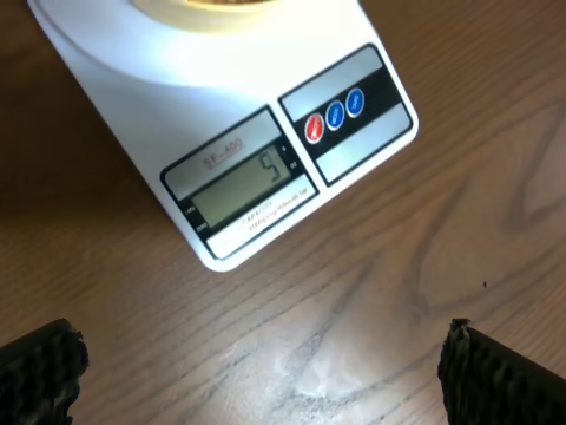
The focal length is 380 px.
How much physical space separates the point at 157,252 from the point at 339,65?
14.2 cm

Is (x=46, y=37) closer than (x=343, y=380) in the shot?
Yes

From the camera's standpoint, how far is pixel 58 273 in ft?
0.624

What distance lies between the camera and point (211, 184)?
0.193 meters

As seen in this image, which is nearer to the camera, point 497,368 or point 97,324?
point 497,368

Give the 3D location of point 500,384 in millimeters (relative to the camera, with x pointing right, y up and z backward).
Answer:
(44, -35, -79)

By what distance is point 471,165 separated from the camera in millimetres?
260

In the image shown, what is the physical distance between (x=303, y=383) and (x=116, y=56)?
0.199 m

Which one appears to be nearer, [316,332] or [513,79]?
[316,332]

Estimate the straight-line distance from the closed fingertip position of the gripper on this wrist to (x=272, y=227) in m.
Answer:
0.113

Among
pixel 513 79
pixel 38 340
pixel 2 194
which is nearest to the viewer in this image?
pixel 38 340

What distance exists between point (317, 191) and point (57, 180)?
0.451ft

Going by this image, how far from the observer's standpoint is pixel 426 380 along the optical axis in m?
0.245

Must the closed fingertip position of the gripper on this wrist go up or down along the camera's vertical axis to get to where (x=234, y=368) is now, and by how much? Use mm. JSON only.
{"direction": "down", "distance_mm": 54}

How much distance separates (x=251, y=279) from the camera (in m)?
0.217

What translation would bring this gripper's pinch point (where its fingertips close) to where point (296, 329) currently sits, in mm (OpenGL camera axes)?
(13, -34, -128)

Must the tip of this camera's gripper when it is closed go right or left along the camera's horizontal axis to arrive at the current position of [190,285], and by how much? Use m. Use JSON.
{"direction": "left", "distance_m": 0.046}

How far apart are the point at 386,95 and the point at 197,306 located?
16.0 cm

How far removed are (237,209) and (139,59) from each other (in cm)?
8.5

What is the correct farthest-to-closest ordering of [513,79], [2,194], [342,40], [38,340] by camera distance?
[513,79]
[342,40]
[2,194]
[38,340]

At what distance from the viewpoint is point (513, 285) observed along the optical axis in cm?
26.6

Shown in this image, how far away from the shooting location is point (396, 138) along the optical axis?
0.227 m

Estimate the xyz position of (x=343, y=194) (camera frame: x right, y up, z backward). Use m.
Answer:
(0.036, 0.011, -0.234)

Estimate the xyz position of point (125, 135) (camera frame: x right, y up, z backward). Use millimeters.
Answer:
(-76, 37, -181)

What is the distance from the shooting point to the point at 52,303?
189mm

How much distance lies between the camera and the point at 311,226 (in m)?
0.228

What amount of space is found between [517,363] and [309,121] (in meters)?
0.157
